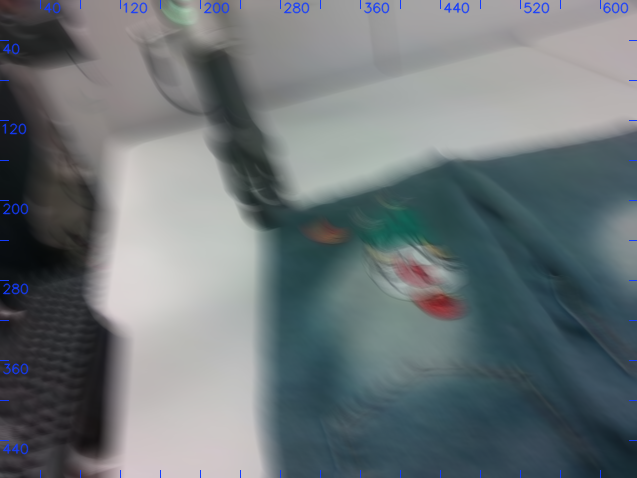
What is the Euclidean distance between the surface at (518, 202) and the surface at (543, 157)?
Measured point to point, the surface at (518, 202) and the surface at (543, 157) are 10 cm apart.
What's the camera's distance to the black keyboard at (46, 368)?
From where the picture was taken, the black keyboard at (46, 368) is about 69 cm away.
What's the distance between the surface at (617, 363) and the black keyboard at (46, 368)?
The real-world distance between the surface at (617, 363) and the black keyboard at (46, 368) is approximately 60 cm.
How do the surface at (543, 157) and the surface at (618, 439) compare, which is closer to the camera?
For the surface at (543, 157) versus the surface at (618, 439), closer to the camera is the surface at (618, 439).
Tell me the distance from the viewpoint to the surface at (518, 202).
The camera sees the surface at (518, 202) at a depth of 47 cm.
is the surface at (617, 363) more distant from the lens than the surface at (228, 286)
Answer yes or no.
no
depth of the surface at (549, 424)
The depth of the surface at (549, 424) is 32 cm.
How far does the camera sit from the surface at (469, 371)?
The camera sees the surface at (469, 371) at a depth of 36 cm.
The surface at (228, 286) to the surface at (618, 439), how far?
The distance of the surface at (228, 286) from the surface at (618, 439) is about 29 cm.
